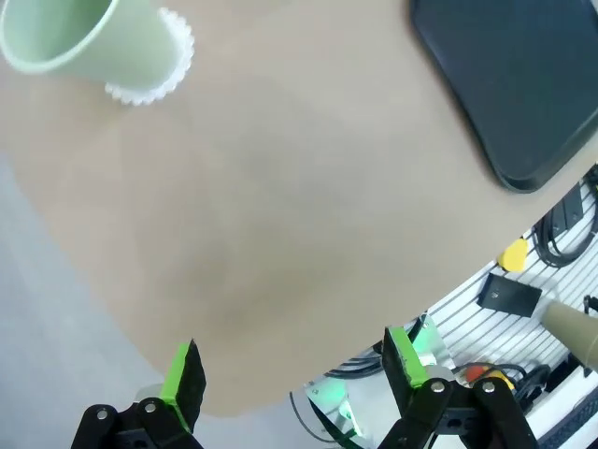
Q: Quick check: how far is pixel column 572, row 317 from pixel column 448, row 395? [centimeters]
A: 62.6 centimeters
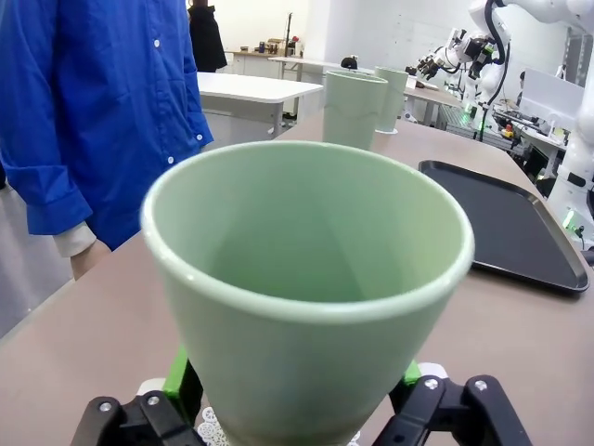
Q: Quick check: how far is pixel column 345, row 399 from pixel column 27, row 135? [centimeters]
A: 51.5 centimeters
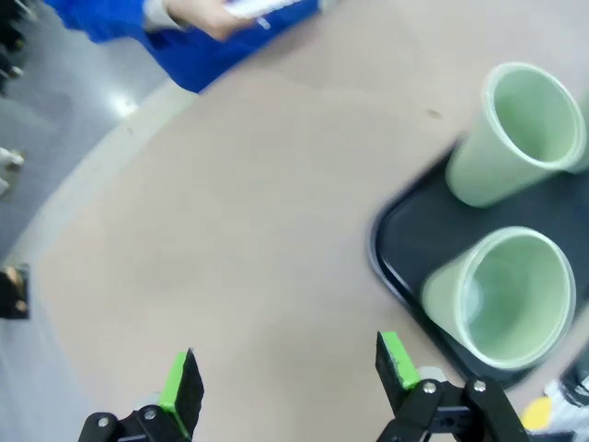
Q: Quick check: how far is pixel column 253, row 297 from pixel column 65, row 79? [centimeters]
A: 233.3 centimeters
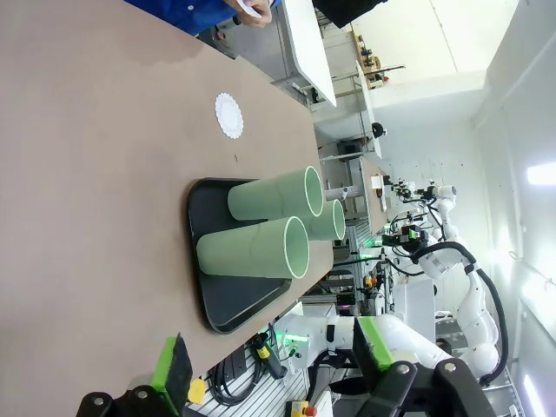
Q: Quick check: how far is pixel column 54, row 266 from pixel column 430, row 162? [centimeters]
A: 556.9 centimeters
